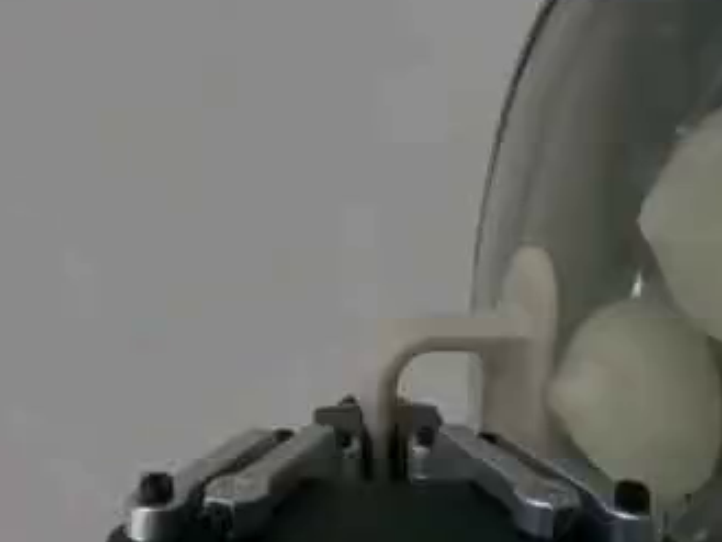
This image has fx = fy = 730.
- Distance of point (503, 23) from camera < 340 mm? Write 1 for yes and 0 for no.
- 0
- point (696, 306) vs point (233, 58), which is further away
Reply in plain English.
- Point (233, 58).
- Tell which is farther away: point (709, 308) or point (246, 106). Reply in plain English.
- The farther one is point (246, 106).
- Tell me how far into the scene point (472, 192) sits, measured from the camera. Use mm. Reply in plain English.
- 476 mm, roughly.
- Compute the depth of point (257, 242) in camera coordinates. Use mm. Reply in plain English.
- I'd say 478 mm.
- What's the length of the vector from point (233, 58) to point (472, 192) in mm? Reply in plain English.
- It comes to 175 mm.
